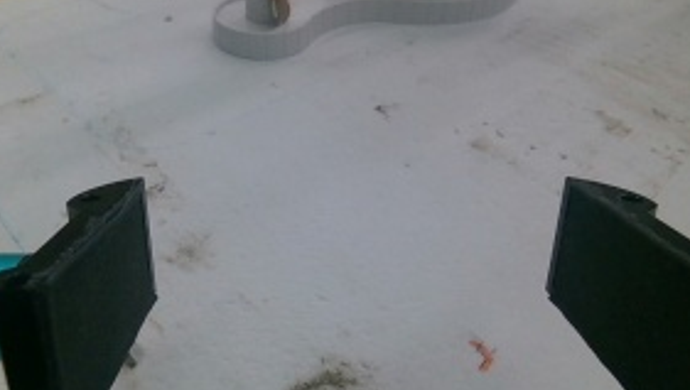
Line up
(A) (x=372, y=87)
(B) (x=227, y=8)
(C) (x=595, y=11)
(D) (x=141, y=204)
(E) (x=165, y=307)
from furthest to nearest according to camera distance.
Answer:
1. (C) (x=595, y=11)
2. (B) (x=227, y=8)
3. (A) (x=372, y=87)
4. (E) (x=165, y=307)
5. (D) (x=141, y=204)

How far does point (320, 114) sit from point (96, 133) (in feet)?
0.348

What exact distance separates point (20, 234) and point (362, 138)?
149mm

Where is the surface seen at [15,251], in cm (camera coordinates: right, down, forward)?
(-12.0, 2.1, 18.5)

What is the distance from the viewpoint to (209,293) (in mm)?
180

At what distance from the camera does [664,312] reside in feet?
0.262

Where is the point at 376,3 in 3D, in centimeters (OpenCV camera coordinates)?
(1.9, -12.0, 33.8)

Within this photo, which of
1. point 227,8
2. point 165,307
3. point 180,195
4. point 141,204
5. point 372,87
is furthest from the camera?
point 227,8

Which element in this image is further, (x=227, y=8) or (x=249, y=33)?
(x=227, y=8)

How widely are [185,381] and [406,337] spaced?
71 mm

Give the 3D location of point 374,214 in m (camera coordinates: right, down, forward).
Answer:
(0.011, 0.008, 0.216)

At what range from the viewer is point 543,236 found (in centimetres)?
21.5

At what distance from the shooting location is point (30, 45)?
29.3 centimetres

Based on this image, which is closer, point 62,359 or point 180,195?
point 62,359

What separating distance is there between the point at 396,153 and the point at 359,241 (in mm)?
59

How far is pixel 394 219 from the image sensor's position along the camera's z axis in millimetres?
215

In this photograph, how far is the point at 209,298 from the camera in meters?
0.178

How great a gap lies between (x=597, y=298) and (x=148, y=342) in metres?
0.130

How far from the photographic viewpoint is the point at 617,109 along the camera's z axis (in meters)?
0.290

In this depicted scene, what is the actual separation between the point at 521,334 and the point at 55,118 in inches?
8.75

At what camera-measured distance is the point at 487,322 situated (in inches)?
7.19

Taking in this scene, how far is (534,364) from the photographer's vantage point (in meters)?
0.172

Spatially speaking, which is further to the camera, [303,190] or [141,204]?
[303,190]
